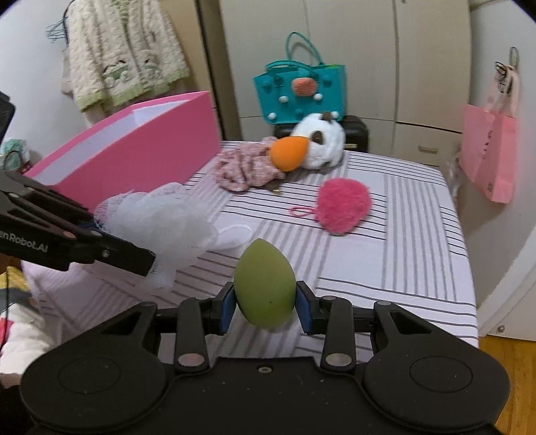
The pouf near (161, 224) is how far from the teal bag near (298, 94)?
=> approximately 781 mm
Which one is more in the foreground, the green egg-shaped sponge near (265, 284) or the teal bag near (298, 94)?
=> the green egg-shaped sponge
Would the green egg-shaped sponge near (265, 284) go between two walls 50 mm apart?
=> yes
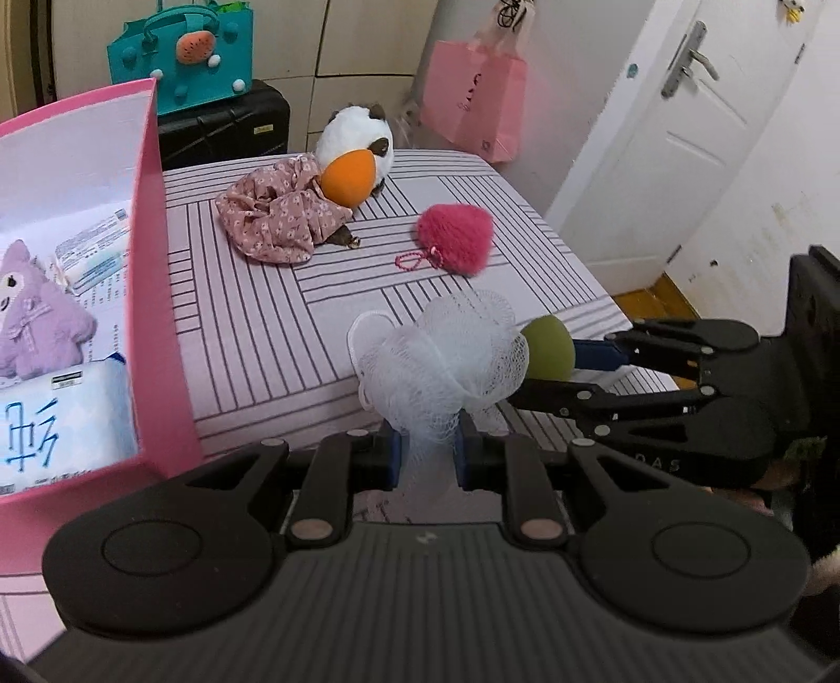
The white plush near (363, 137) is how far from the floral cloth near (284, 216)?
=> approximately 107 mm
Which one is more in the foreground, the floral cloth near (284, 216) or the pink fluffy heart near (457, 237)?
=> the floral cloth
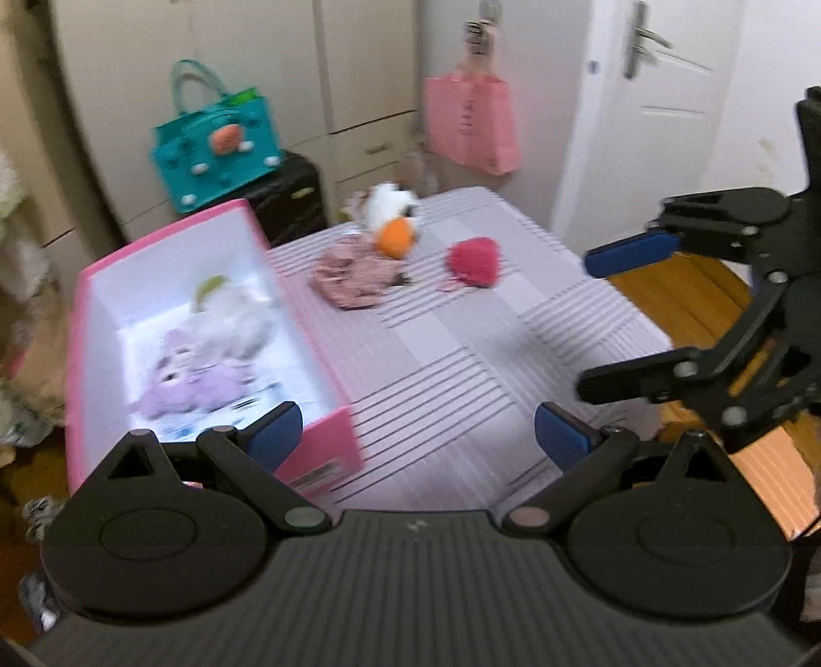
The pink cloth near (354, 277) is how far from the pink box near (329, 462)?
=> approximately 208 mm
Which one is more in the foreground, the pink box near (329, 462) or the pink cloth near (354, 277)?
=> the pink box
